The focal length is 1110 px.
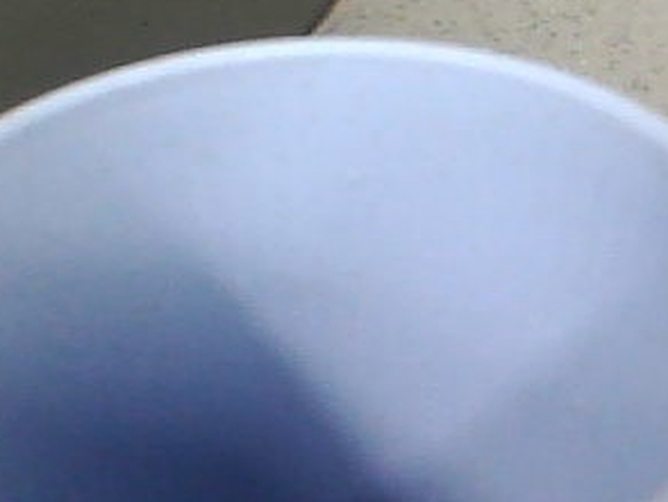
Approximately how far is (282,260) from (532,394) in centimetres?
3.0

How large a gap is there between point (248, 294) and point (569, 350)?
3.5cm

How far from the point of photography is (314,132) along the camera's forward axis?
115 mm

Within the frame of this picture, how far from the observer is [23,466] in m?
0.107

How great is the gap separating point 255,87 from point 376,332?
31 mm

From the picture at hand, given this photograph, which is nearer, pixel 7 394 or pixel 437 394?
pixel 7 394

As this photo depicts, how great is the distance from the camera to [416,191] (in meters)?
0.116

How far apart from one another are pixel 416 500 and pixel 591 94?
0.181 ft

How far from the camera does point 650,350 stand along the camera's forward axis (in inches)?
3.83

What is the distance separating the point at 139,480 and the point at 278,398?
19 mm

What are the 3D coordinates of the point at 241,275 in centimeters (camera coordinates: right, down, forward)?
(-1.0, 0.3, 12.1)

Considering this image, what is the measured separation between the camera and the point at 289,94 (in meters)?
0.114

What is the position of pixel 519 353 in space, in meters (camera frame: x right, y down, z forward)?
(0.019, 0.011, 0.116)

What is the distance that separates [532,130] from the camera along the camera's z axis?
106 millimetres

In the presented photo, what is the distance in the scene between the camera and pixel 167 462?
0.126 m

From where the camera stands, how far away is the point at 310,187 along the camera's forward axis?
11.8cm

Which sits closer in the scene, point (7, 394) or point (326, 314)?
point (7, 394)

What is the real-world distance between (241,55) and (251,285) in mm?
25

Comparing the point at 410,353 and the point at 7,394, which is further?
the point at 410,353

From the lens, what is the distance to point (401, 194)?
116 mm

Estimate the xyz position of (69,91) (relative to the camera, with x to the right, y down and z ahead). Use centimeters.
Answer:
(-2.5, -1.5, 10.7)
